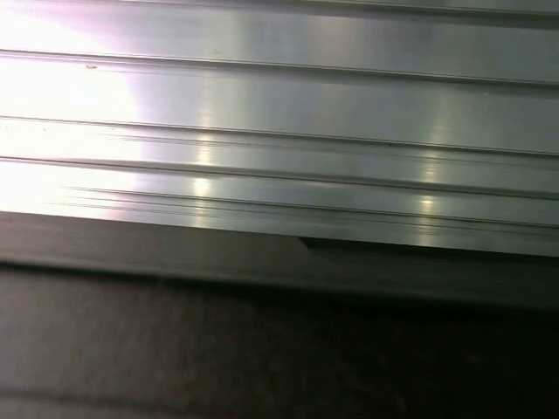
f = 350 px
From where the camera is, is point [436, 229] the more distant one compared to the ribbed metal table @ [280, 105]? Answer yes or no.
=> yes
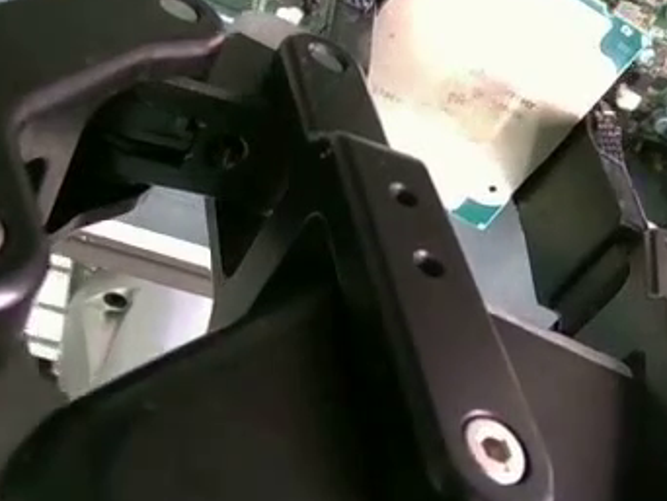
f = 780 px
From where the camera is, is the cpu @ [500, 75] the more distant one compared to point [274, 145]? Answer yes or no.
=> yes
